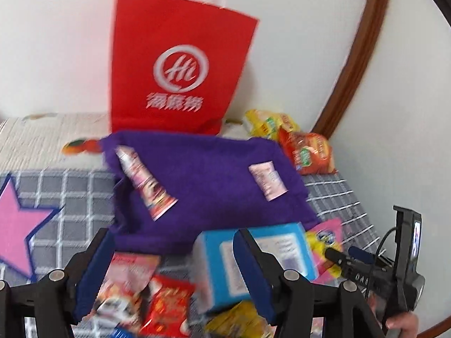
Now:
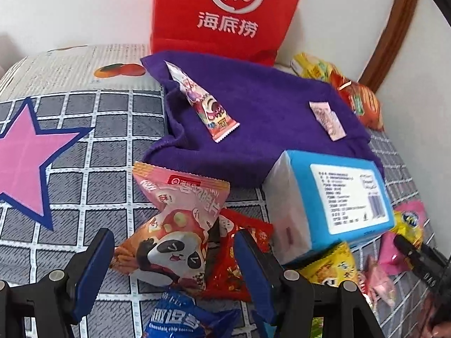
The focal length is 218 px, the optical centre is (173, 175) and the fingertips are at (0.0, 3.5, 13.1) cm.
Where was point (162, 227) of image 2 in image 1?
[107, 291]
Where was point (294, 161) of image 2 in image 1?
[206, 243]
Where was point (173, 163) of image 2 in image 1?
[117, 243]
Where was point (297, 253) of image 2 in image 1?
[206, 308]
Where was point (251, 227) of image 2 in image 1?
[177, 286]
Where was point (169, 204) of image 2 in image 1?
[110, 278]
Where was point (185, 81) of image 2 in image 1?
[132, 167]
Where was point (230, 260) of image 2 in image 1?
[158, 310]
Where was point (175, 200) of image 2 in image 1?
[114, 275]
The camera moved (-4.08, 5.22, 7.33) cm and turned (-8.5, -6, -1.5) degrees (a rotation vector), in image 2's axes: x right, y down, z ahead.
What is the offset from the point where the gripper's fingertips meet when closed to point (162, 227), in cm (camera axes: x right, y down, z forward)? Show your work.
Match in image 1: (107, 291)
Lens distortion: too large to triangulate
Depth by eye ≈ 13.0 cm
Right of the camera = (x - centre x) · depth / focal length = (162 - 173) · 13.0 / 218 = -0.7 cm
Down from the camera = (y - centre y) · depth / focal length = (227 - 175) · 13.0 / 218 = 3.1 cm
Offset = (right, down, depth) - fingertips = (-0.7, 3.1, 13.0) - (0.0, 3.5, 13.1) = (-0.7, -0.4, -0.1) cm
Between the fingers? yes
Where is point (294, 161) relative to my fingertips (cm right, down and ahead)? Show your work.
Match in image 1: (206, 243)
Lens distortion: too large to triangulate
Depth by eye ≈ 16.0 cm
Right of the camera ≈ 9.9 cm
Down from the camera ≈ -1.2 cm
Offset = (right, down, depth) - fingertips = (9.9, -1.2, 16.0) - (0.0, 3.5, 13.1) = (9.9, -4.7, 2.9) cm
Between the fingers? no
